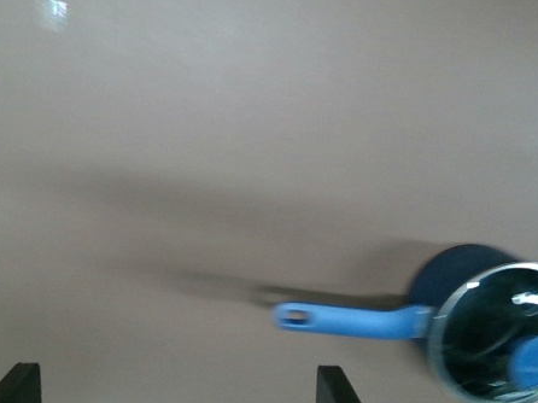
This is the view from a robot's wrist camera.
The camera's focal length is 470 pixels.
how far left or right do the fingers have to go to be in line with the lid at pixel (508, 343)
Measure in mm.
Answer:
right by 308 mm
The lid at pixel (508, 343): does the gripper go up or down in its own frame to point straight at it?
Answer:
down
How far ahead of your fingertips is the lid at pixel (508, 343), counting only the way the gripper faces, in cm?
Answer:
29.1 cm
